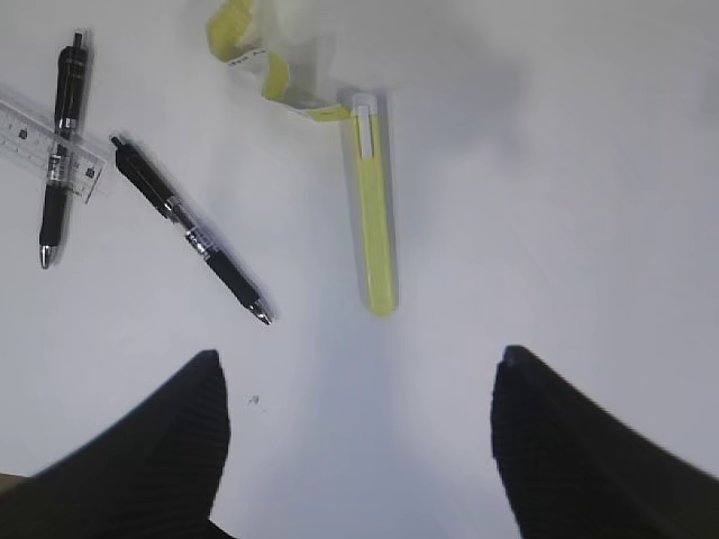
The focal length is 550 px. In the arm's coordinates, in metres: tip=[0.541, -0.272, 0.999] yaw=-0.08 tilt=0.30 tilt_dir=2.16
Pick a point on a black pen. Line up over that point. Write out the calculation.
Black pen: at (130, 163)
Going straight down, the gripper lands at: (415, 223)
Error right in the picture ≈ -0.172 m
Error up in the picture ≈ 0.033 m
Picture right, in the arm's axes = (cos(yaw), sin(yaw)) = (cos(-0.08), sin(-0.08)) = (0.997, -0.080)
Picture up, in the arm's axes = (-sin(yaw), cos(yaw)) = (0.080, 0.997)
Move = error right × picture right + error up × picture up = -0.172 × (0.997, -0.080) + 0.033 × (0.080, 0.997) = (-0.169, 0.047) m
Target = tip + move = (0.541, -0.272) + (-0.169, 0.047) = (0.372, -0.225) m
Length of the move = √((-0.169)² + 0.047²) = 0.175 m
Already lined up (within 0.02 m)? 0.175 ≥ 0.02, so no
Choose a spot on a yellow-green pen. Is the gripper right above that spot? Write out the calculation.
Yellow-green pen: at (365, 109)
Going straight down, the gripper lands at: (415, 223)
Error right in the picture ≈ -0.029 m
Error up in the picture ≈ 0.065 m
Picture right, in the arm's axes = (cos(yaw), sin(yaw)) = (cos(-0.08), sin(-0.08)) = (0.997, -0.080)
Picture up, in the arm's axes = (-sin(yaw), cos(yaw)) = (0.080, 0.997)
Move = error right × picture right + error up × picture up = -0.029 × (0.997, -0.080) + 0.065 × (0.080, 0.997) = (-0.024, 0.067) m
Target = tip + move = (0.541, -0.272) + (-0.024, 0.067) = (0.517, -0.205) m
Length of the move = √((-0.024)² + 0.067²) = 0.071 m
Lined up (within 0.02 m)? 0.071 ≥ 0.02, so no
